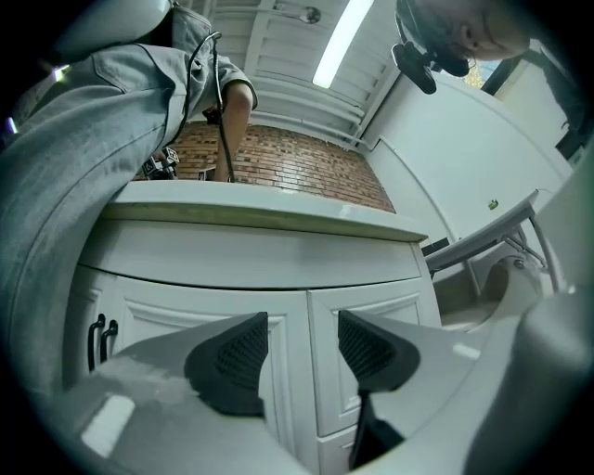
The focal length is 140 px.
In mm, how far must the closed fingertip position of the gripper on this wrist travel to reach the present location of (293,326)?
75

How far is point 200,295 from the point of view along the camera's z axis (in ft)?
0.468

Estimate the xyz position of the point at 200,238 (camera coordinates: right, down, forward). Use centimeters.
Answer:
(-14.0, 0.0, 17.2)

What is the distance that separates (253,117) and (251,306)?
76.33 inches

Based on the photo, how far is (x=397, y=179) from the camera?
1313 mm

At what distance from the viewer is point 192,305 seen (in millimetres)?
134

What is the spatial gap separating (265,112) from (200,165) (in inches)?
43.19

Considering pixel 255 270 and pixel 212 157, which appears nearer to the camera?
pixel 255 270

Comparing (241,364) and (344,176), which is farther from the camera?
(344,176)

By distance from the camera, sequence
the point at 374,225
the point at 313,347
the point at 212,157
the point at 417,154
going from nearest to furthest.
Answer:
the point at 313,347 → the point at 374,225 → the point at 212,157 → the point at 417,154

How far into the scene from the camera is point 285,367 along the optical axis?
131 mm

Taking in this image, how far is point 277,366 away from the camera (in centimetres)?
13.1

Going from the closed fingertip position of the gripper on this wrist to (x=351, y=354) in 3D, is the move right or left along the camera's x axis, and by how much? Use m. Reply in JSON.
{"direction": "right", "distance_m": 0.031}

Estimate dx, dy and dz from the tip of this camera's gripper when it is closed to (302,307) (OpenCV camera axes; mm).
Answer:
(-5, 36, 62)

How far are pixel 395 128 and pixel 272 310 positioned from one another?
214.3 cm

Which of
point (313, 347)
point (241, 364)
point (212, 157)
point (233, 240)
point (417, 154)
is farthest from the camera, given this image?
point (417, 154)

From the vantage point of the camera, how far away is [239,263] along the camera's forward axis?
17.5 centimetres

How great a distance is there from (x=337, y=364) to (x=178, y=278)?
0.234 meters

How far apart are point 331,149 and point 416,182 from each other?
101.4 cm

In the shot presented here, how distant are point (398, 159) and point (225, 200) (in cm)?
186.3

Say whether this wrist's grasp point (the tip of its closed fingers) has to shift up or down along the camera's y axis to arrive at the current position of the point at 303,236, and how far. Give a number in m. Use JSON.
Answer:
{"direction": "up", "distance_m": 0.058}

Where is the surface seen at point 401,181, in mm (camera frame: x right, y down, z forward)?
(1110, -634, 1271)

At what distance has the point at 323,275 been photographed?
201mm

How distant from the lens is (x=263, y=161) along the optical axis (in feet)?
3.332

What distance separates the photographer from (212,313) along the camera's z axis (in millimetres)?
138

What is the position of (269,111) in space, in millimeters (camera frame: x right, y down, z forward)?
(-379, -1604, 1377)

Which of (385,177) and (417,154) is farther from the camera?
(385,177)
